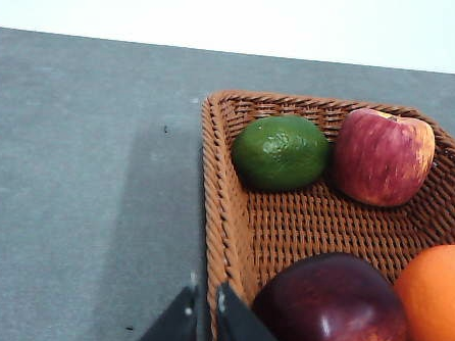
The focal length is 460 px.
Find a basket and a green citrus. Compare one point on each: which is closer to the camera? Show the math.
Basket: at (223, 199), depth ~ 25.8 cm
Green citrus: at (282, 152), depth ~ 33.7 cm
Compare the depths: 25.8 < 33.7
Answer: basket
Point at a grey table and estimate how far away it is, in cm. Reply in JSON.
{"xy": [15, 199], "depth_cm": 34.4}
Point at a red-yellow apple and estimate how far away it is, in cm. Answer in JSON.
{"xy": [382, 157], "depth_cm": 32.9}
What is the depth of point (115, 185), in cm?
37.5
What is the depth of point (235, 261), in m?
0.215
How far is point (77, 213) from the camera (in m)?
0.338
